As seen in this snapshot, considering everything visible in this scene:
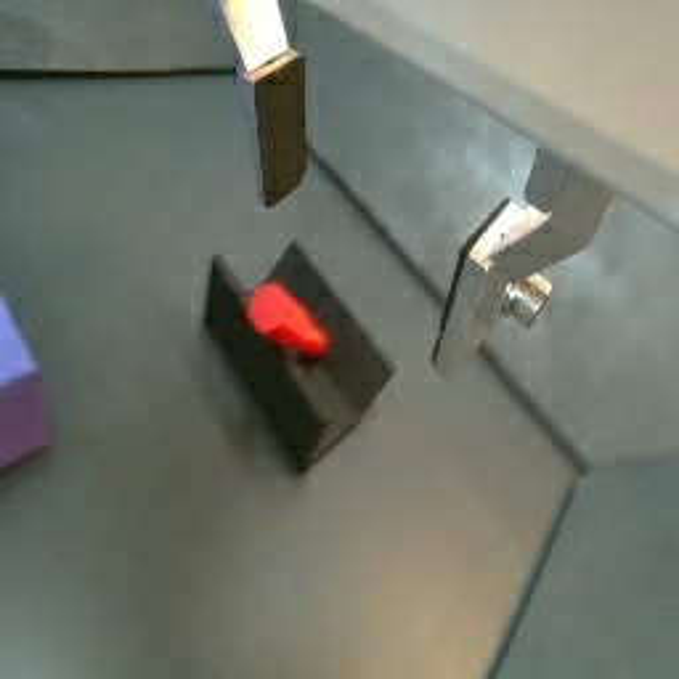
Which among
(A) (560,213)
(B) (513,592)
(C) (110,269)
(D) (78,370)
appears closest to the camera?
(A) (560,213)

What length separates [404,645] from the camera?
0.245 metres

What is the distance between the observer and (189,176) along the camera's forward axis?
0.406 metres

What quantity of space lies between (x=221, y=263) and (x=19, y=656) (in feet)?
0.619

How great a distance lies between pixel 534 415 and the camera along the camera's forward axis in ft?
1.323

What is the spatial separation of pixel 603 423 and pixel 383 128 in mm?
329

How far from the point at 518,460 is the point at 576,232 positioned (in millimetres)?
313

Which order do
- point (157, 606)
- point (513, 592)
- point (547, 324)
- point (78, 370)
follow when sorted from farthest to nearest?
1. point (547, 324)
2. point (513, 592)
3. point (78, 370)
4. point (157, 606)

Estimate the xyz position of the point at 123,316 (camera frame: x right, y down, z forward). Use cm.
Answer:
(-14.9, -1.4, 29.5)

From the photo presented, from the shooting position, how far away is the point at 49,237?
0.308m

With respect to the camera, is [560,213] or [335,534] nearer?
[560,213]

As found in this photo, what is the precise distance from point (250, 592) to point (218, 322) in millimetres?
141

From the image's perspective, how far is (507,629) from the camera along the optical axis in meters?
0.274

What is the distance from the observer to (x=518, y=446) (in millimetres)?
371

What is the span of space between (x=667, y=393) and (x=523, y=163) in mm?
216

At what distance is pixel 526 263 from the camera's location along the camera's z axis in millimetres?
95

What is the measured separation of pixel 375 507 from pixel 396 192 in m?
0.285

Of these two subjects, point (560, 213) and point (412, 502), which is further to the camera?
point (412, 502)

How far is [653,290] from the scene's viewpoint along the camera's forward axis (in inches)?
15.44

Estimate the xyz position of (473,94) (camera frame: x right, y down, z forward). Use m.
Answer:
(0.024, -0.032, 0.070)

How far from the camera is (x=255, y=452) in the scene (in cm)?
27.8

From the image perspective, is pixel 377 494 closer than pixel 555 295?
Yes

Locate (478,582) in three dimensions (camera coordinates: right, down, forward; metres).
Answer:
(0.102, 0.124, 0.285)
